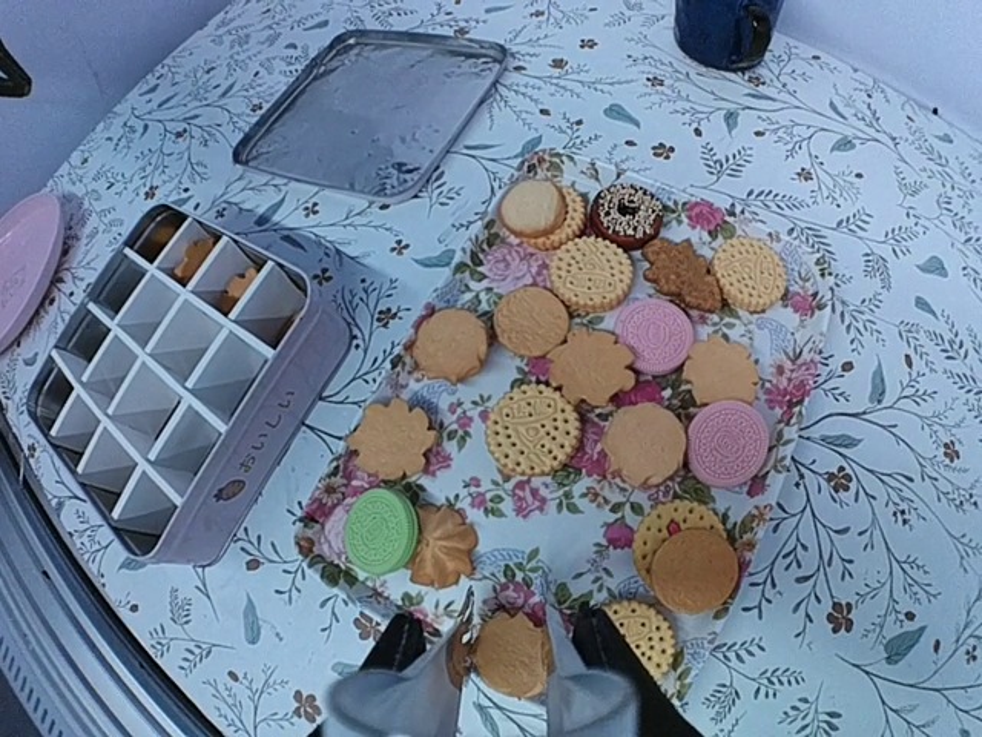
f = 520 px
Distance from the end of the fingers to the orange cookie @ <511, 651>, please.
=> 0.153 meters
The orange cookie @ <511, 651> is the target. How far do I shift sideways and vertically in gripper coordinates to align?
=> right: 0.008 meters, down: 0.129 meters
